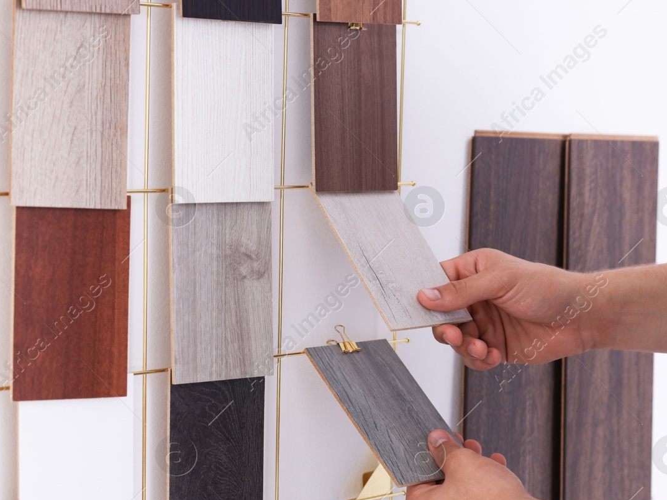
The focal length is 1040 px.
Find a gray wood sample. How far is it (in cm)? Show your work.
Location: (69, 110)
Edge pixels: (67, 205), (69, 13)
Size in pixels = √((69 − 67)² + (205 − 13)²) = 192 px
Physical size ≈ 15.5 cm
Distance from the camera = focal length × physical size / size in pixels = 1040 × 15.5 / 192 = 84.0 cm
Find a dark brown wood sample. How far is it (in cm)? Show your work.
Location: (71, 303)
Edge pixels: (67, 397), (75, 210)
Size in pixels = √((75 − 67)² + (397 − 210)²) = 187 px
Physical size ≈ 15.4 cm
Distance from the camera = focal length × physical size / size in pixels = 1040 × 15.4 / 187 = 85.6 cm
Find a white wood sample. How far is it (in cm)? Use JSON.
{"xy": [75, 487], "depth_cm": 87.9}
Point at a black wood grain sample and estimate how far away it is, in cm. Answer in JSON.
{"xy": [216, 462], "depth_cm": 94.1}
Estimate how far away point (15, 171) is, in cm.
81.6
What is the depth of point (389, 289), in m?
0.891
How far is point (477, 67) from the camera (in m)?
1.075
